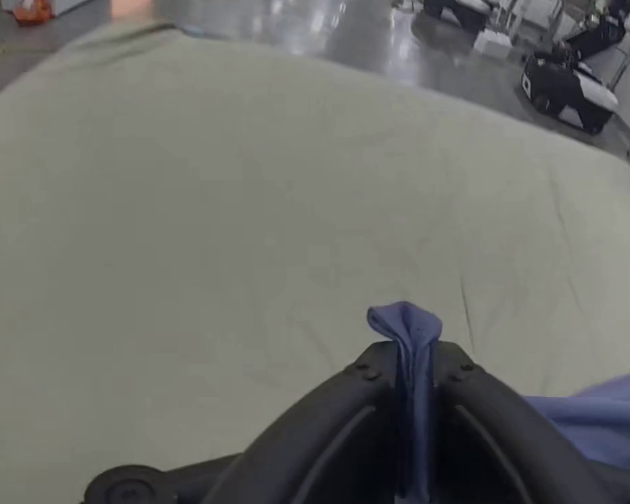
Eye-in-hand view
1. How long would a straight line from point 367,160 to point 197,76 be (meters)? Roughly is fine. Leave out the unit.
0.39
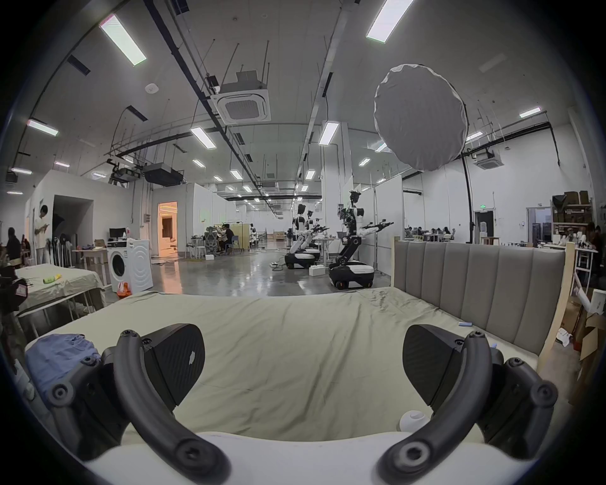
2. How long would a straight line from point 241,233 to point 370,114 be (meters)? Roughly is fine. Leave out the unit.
7.07
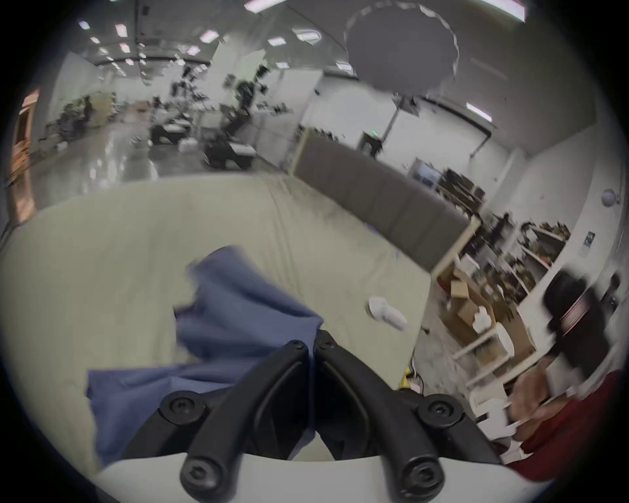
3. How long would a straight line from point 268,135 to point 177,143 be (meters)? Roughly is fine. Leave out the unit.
1.80
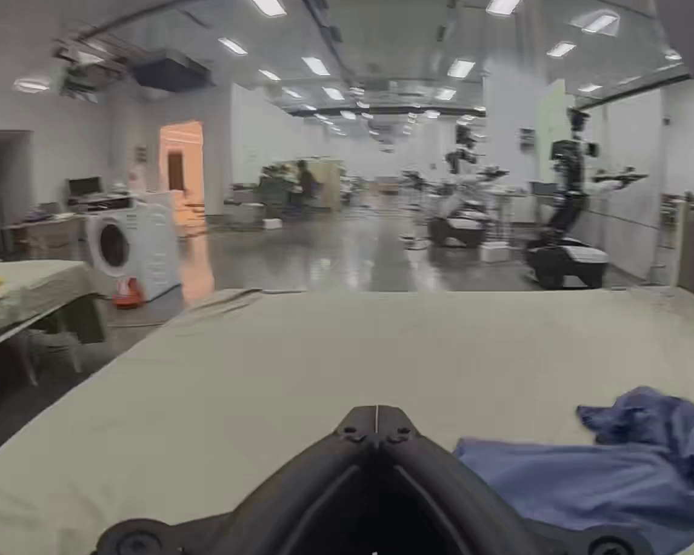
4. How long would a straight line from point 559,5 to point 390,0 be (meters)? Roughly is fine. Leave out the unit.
3.85
